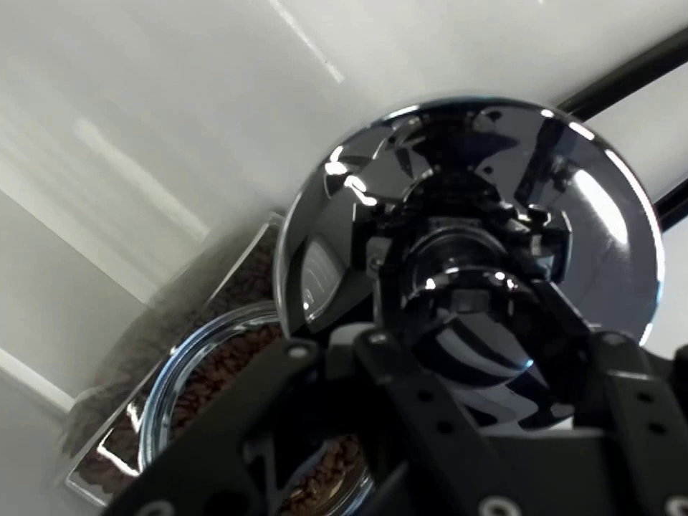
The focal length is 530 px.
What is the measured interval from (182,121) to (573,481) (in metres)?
0.331

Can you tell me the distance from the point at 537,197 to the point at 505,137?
0.069 ft

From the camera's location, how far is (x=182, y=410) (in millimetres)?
239

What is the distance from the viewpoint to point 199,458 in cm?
8.8

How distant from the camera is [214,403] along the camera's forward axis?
4.02 inches

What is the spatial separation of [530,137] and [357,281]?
70 millimetres

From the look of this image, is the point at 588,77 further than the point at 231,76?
No

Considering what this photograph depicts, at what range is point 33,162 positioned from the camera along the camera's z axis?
401mm

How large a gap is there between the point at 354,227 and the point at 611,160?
82 mm

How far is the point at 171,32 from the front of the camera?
0.319 metres

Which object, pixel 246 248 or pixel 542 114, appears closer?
pixel 542 114

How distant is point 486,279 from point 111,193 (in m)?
0.338

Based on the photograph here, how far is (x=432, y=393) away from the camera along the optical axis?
0.318ft

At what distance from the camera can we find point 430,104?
0.158 metres

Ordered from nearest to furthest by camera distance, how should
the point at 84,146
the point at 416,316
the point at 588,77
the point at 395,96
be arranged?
the point at 416,316, the point at 588,77, the point at 395,96, the point at 84,146

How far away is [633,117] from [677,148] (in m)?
0.032

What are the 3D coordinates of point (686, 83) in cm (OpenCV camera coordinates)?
(17.9, -9.1, 26.8)

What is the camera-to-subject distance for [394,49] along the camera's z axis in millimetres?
294

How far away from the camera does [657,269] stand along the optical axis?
16.5 cm

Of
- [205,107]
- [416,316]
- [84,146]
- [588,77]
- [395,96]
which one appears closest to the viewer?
[416,316]

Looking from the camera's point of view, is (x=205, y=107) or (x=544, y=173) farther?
(x=205, y=107)

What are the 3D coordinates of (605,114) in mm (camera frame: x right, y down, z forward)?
(146, -80, 287)

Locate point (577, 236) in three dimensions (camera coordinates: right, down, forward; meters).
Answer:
(0.074, -0.007, 0.163)
